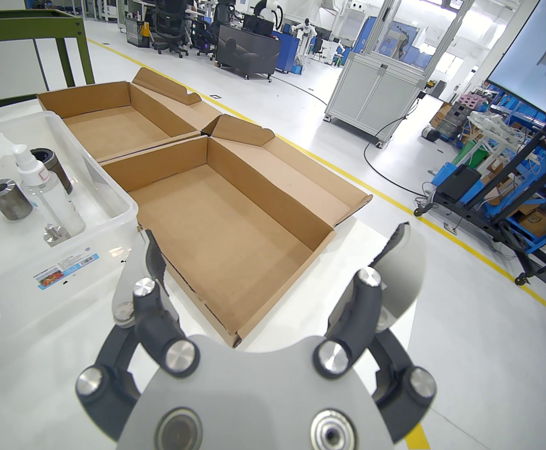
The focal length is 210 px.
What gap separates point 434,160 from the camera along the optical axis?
2.890 meters

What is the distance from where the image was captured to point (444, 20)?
7.594 feet

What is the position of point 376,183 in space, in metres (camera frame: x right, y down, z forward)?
(1.069, -0.345, 1.961)

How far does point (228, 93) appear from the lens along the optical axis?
8.675 feet

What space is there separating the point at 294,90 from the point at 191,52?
2229 mm

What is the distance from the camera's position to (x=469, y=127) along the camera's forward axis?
3.568 metres

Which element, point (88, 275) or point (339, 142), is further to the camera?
point (339, 142)

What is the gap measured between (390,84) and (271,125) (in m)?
1.479

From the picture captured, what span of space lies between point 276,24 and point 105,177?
181.58 inches

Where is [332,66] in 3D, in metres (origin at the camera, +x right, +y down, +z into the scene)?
(1.951, -4.555, 5.871)

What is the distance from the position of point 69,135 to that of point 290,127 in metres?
2.367

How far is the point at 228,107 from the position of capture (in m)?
2.322

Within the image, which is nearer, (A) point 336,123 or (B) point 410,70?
(B) point 410,70

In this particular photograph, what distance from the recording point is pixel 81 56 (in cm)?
61.2

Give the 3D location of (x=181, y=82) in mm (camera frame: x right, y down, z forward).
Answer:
(-1097, -1744, 2532)

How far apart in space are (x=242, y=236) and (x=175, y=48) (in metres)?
4.682

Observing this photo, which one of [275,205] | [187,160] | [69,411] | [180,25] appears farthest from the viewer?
[180,25]

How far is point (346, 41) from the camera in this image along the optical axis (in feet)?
17.677

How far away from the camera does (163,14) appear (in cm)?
311.1

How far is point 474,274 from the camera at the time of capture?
56.42 inches

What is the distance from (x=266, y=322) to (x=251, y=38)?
3.935 metres

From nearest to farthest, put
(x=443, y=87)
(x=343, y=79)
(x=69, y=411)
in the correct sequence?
(x=69, y=411) < (x=343, y=79) < (x=443, y=87)

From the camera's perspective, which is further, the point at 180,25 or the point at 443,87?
the point at 443,87
